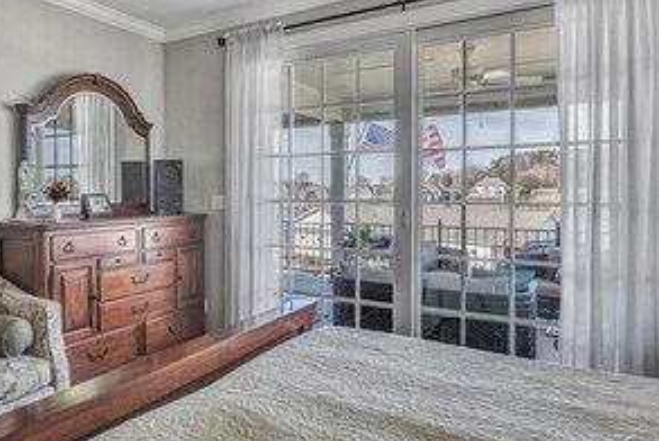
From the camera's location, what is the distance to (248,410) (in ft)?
4.52

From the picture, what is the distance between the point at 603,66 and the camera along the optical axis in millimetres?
3111

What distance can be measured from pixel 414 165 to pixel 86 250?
2083 millimetres

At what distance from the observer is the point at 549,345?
11.2ft

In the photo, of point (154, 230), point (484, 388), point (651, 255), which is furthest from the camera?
point (154, 230)

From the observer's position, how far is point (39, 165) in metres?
3.21

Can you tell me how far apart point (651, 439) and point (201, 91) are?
362 cm

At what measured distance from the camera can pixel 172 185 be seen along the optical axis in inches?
162

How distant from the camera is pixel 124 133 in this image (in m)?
3.91

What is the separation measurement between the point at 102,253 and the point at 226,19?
2051 mm

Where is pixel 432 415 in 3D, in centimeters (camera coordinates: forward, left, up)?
(149, -24, -49)

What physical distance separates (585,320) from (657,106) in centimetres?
107

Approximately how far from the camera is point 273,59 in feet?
12.9

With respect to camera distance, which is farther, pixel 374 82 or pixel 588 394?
pixel 374 82

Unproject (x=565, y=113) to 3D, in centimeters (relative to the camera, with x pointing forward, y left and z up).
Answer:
(319, -113, 54)

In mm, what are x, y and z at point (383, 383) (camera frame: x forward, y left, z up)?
(1695, -132, -482)

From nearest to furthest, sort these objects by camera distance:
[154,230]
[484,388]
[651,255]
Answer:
[484,388]
[651,255]
[154,230]

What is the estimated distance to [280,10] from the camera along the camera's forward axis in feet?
13.0

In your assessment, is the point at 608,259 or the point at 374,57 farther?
the point at 374,57

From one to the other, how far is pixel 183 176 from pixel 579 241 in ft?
8.78

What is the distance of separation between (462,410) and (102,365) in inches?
93.7

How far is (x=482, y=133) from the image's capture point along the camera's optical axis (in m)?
3.48
